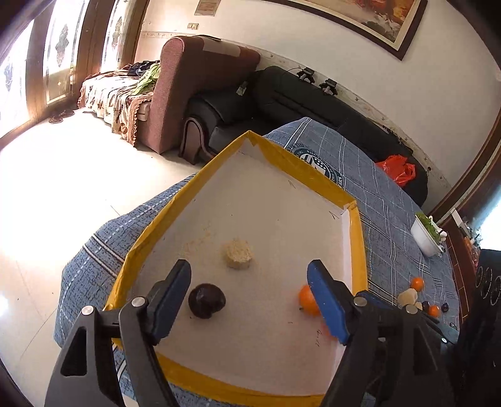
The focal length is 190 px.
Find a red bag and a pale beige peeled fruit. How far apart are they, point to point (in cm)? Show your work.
Red bag: pixel (396, 169), depth ~ 94.9 cm
Pale beige peeled fruit: pixel (237, 253), depth ~ 17.8 cm
Offset across the image ~ 99.9 cm
Depth offset = 94.9 - 17.8 = 77.1 cm
Distance = sqrt(offset across the image**2 + depth offset**2) = sqrt(99.9**2 + 77.1**2) = 126.2 cm
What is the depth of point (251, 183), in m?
0.273
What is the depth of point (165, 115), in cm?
109.1
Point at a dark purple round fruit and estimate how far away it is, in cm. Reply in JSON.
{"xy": [207, 301], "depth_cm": 13.3}
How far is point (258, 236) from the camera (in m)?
0.222
